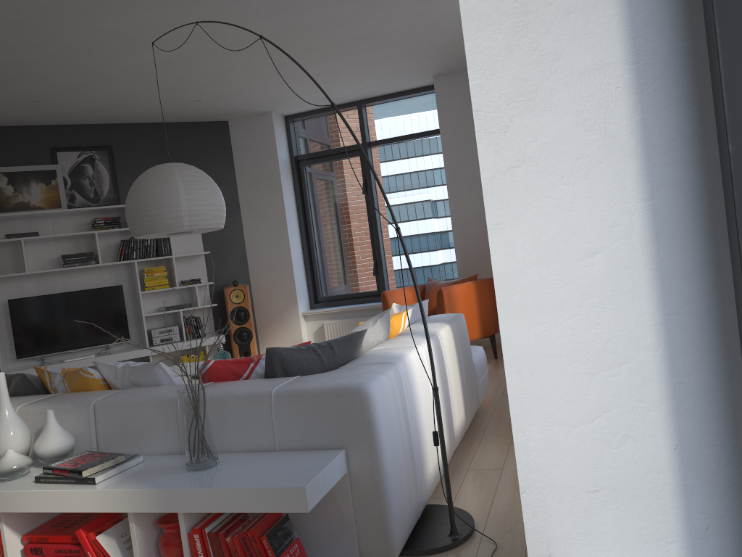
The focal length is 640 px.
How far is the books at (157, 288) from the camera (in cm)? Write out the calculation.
Edges: (145, 289), (169, 286)
Actual size ≈ 27.4 cm
Size in pixels = √((169 - 145)² + (289 - 286)²) = 24 px
Distance from the camera = focal length · actual size / size in pixels = 640 · 27.4 / 24 = 730.7 cm
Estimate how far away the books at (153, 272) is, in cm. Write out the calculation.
Edges: (142, 271), (166, 271)
Actual size ≈ 26.7 cm
Size in pixels = 166 - 142 = 24 px
Distance from the camera = focal length · actual size / size in pixels = 640 · 26.7 / 24 = 712.0 cm
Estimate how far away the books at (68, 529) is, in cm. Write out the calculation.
Edges: (22, 542), (115, 514)
Actual size ≈ 38.5 cm
Size in pixels = √((115 - 22)² + (542 - 514)²) = 97 px
Distance from the camera = focal length · actual size / size in pixels = 640 · 38.5 / 97 = 254.0 cm
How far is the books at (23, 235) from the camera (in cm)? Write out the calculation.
Edges: (4, 236), (39, 233)
Actual size ≈ 35.8 cm
Size in pixels = √((39 - 4)² + (236 - 233)²) = 35 px
Distance from the camera = focal length · actual size / size in pixels = 640 · 35.8 / 35 = 654.6 cm
